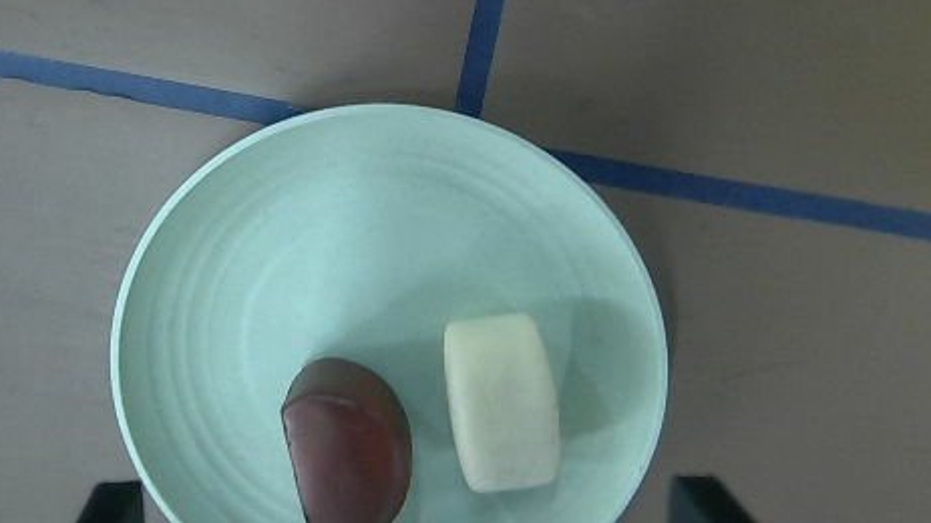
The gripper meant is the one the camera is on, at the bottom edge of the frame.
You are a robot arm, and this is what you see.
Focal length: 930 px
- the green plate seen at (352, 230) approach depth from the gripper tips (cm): 19.1
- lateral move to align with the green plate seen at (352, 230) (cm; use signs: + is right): -0.4
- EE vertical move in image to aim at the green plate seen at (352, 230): up
